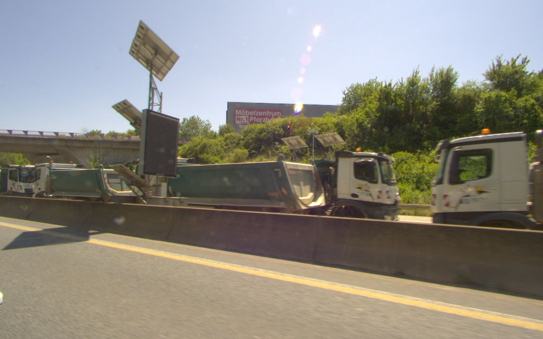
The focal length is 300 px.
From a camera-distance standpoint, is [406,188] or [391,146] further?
[391,146]

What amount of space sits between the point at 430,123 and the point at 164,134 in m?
29.9

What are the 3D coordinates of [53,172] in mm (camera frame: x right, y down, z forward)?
(-13382, 170, 18726)

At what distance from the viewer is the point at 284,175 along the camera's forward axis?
9912 mm

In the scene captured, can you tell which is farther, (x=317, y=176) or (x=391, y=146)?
(x=391, y=146)

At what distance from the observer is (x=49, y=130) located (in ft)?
170

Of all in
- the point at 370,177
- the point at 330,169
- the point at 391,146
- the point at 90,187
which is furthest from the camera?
the point at 391,146

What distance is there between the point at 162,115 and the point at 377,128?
28489 mm

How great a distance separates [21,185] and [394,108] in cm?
3412

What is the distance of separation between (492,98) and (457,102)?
9.60ft

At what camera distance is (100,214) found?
9578 millimetres

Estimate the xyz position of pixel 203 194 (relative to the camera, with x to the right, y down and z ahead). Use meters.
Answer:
(-2.71, 0.96, 12.08)

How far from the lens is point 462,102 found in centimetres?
3063

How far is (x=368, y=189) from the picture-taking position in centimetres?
1127

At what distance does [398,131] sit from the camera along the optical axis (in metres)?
33.8

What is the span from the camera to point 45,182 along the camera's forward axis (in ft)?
64.1

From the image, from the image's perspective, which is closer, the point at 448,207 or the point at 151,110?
the point at 448,207

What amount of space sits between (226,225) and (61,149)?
59590 millimetres

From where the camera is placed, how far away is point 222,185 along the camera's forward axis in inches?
449

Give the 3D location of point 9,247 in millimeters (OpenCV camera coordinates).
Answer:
(-5806, 1659, 6717)

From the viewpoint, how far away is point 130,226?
8597 mm

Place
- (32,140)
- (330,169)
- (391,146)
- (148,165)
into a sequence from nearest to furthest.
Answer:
(148,165)
(330,169)
(391,146)
(32,140)

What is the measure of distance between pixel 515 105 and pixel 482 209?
2676 centimetres
